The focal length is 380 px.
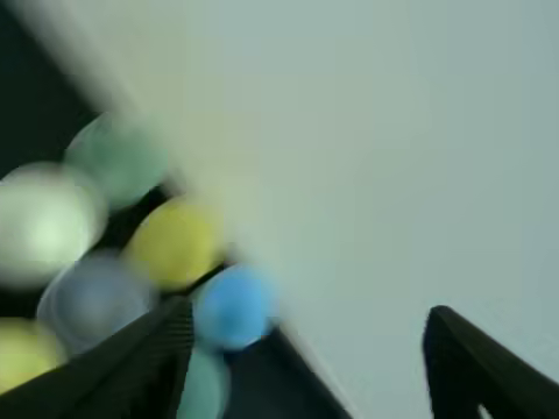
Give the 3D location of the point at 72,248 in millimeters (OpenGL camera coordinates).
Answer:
(-149, -28, -276)

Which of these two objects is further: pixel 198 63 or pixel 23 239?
pixel 198 63

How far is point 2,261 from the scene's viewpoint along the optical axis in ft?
0.816

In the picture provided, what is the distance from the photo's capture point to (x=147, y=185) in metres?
0.329

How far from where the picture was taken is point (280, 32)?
1.135 feet

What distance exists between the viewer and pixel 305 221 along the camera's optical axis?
0.414 metres

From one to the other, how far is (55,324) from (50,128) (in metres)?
0.195

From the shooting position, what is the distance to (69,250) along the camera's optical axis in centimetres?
27.3

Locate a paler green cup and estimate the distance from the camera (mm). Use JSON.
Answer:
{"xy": [36, 221], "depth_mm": 264}

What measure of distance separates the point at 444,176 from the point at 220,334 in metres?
0.243

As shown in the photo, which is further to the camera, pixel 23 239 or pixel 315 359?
pixel 315 359

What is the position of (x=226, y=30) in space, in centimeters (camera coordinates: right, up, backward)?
(-5.3, 18.0, -38.0)

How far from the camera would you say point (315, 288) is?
0.432 meters

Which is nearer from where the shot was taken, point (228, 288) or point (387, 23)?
point (387, 23)

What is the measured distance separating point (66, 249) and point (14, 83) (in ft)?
0.614

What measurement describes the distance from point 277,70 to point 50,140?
224mm

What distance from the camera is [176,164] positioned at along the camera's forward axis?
0.383 m

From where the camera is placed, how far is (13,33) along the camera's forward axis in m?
0.358
